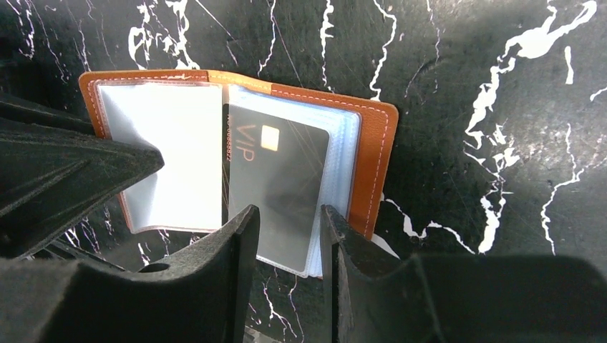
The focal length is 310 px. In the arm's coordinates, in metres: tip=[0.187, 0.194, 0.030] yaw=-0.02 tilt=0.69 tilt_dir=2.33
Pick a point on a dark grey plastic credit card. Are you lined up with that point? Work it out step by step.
Dark grey plastic credit card: at (280, 179)
Where the gripper would land if lowered straight down: (299, 201)
Gap right in the image ≈ -0.011 m
Gap up in the image ≈ 0.011 m
Image right, in the arm's axes = (cos(yaw), sin(yaw)) = (cos(-0.02), sin(-0.02)) = (1.000, -0.020)
Image up, in the arm's axes = (-sin(yaw), cos(yaw)) = (0.020, 1.000)
Move = gap right × image right + gap up × image up = -0.011 × (1.000, -0.020) + 0.011 × (0.020, 1.000) = (-0.011, 0.011) m
Goal = tip + move = (0.187, 0.194) + (-0.011, 0.011) = (0.176, 0.205) m
Length of the move = √((-0.011)² + 0.011²) = 0.016 m
Lined up (within 0.02 m)? 0.016 < 0.02, so yes
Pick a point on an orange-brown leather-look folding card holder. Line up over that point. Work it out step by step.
Orange-brown leather-look folding card holder: at (376, 153)
Where the gripper would land if lowered straight down: (299, 201)
Gap right in the image ≈ 0.035 m
Gap up in the image ≈ 0.031 m
Image right, in the arm's axes = (cos(yaw), sin(yaw)) = (cos(-0.02), sin(-0.02)) = (1.000, -0.020)
Image up, in the arm's axes = (-sin(yaw), cos(yaw)) = (0.020, 1.000)
Move = gap right × image right + gap up × image up = 0.035 × (1.000, -0.020) + 0.031 × (0.020, 1.000) = (0.036, 0.030) m
Goal = tip + move = (0.187, 0.194) + (0.036, 0.030) = (0.223, 0.224) m
Length of the move = √(0.036² + 0.030²) = 0.047 m
Lined up to begin with (within 0.02 m)? 0.047 ≥ 0.02, so no
